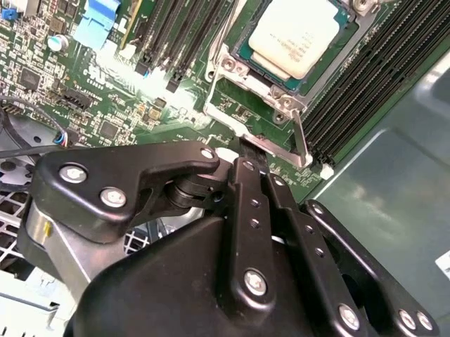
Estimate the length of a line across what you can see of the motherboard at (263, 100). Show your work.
Actual span ≈ 25.7 cm
Opposite edges: (26, 100), (397, 100)
Span in pixels = 397 − 26 = 371 px
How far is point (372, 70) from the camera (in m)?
0.180
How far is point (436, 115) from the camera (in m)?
0.163
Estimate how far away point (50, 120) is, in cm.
19.9
